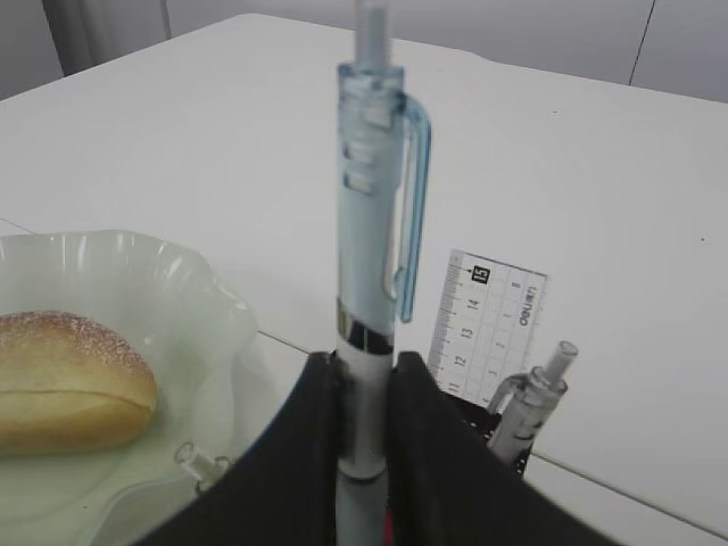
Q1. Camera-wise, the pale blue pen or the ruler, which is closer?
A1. Closer: the pale blue pen

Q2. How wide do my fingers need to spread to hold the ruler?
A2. Looks like 2.8 cm.

